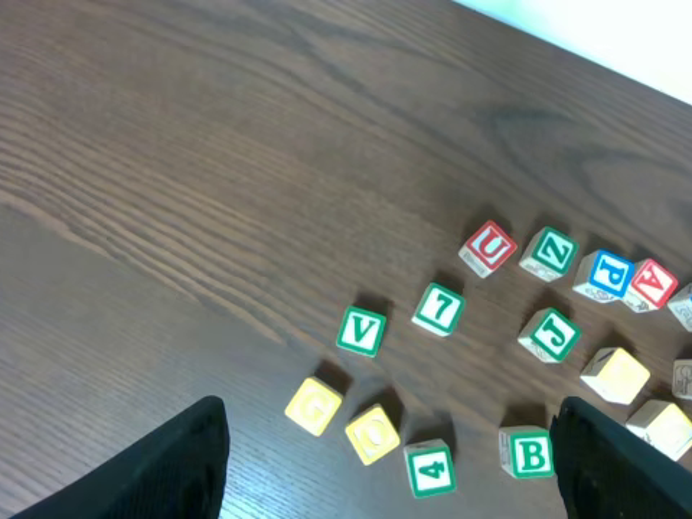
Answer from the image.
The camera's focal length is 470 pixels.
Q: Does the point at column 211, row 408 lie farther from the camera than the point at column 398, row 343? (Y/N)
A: N
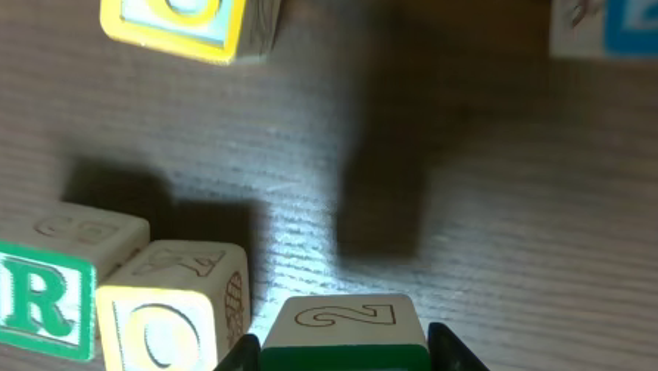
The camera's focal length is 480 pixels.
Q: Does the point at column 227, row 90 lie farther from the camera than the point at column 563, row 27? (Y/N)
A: Y
